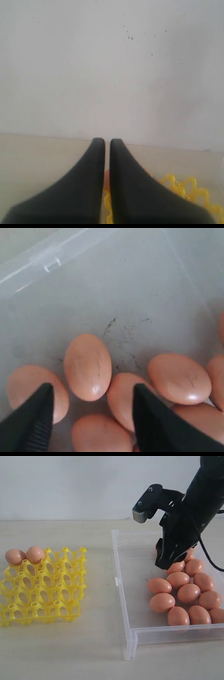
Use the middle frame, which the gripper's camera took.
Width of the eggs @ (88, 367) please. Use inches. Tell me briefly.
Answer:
The eggs @ (88, 367) measures 1.6in across.
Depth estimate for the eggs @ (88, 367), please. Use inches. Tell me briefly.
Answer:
Along the camera's viewing axis, the eggs @ (88, 367) is 7.7in out.
